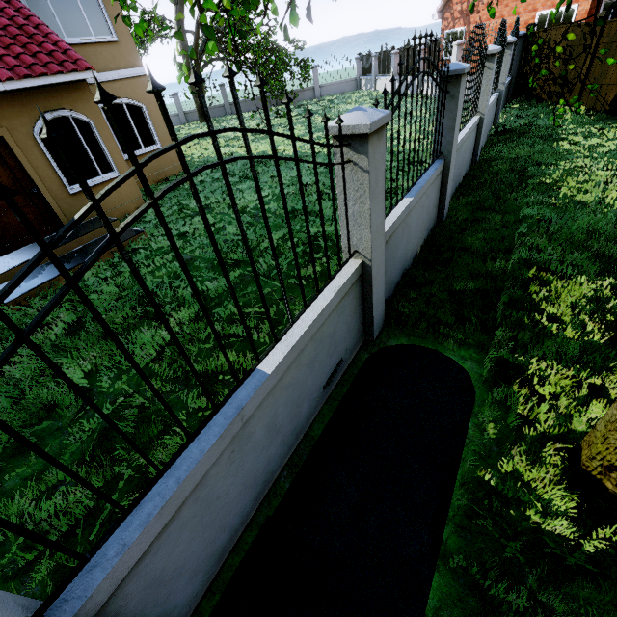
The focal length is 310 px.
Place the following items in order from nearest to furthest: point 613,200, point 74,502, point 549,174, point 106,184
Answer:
point 74,502 < point 613,200 < point 549,174 < point 106,184

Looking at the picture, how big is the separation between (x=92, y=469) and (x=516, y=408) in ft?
13.2

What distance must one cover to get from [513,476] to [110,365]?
4.78 m

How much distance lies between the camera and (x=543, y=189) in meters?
6.61

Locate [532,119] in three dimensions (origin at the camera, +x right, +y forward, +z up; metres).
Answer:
(7.75, 10.66, 6.55)

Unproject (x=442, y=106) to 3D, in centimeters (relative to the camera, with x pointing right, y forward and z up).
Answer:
(212, 489, 320)

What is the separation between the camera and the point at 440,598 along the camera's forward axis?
82.0 inches

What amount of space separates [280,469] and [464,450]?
1.70 m

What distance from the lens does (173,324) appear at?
14.5ft

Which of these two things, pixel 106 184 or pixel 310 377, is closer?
pixel 310 377

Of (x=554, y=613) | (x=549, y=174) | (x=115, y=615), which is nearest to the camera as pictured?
(x=115, y=615)

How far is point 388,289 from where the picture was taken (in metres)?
4.52

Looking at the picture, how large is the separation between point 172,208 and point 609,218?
9623mm

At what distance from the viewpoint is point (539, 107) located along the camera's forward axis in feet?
36.3

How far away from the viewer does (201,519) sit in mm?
2057

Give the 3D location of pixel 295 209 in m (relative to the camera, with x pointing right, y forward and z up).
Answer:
(-0.34, 7.94, 2.54)

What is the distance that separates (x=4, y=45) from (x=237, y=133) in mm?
13140

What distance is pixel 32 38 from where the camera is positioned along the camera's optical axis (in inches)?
271

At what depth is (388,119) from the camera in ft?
8.98

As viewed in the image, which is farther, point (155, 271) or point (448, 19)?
point (448, 19)

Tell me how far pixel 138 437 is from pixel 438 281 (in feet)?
14.6

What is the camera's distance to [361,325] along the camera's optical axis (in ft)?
12.7

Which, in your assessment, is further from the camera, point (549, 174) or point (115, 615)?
point (549, 174)
